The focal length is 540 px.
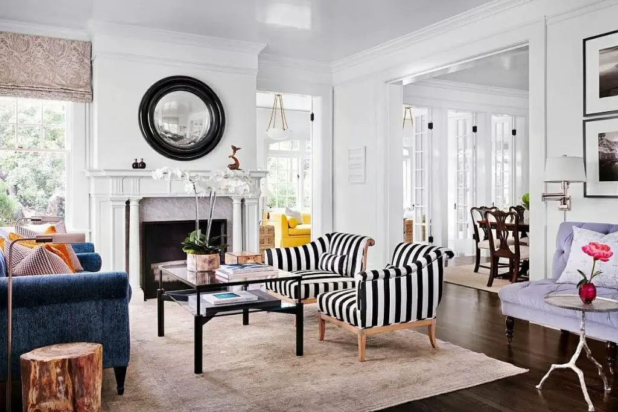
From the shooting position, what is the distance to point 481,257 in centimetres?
924

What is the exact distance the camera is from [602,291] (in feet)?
11.9

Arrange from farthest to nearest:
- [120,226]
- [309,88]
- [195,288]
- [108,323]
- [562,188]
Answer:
[309,88], [120,226], [562,188], [195,288], [108,323]

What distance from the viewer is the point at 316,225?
24.8ft

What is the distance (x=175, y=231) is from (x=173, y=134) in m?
1.11

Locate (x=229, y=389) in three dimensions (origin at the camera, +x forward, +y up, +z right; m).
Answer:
(3.21, -1.10, -0.48)

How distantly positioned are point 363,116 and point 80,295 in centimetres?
475

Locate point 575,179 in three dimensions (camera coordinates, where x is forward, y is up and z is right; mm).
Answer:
(4102, 204, 2026)

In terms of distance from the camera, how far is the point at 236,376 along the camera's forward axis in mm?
3453

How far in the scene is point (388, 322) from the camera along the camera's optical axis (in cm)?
386

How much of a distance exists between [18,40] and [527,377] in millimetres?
5637

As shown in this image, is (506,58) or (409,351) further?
(506,58)

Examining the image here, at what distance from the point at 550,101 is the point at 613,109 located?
540 millimetres

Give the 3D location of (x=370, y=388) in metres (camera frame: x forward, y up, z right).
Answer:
(3.23, -1.09, 0.37)

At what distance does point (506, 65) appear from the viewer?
720 cm

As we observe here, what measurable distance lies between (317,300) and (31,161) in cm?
354

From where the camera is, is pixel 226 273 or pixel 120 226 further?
pixel 120 226

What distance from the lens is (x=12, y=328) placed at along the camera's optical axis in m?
2.79

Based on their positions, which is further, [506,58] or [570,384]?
[506,58]

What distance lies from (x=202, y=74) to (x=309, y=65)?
1642 millimetres

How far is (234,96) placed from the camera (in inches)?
253

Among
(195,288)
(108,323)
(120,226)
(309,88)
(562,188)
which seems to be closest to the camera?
(108,323)

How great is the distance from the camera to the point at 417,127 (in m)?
8.88
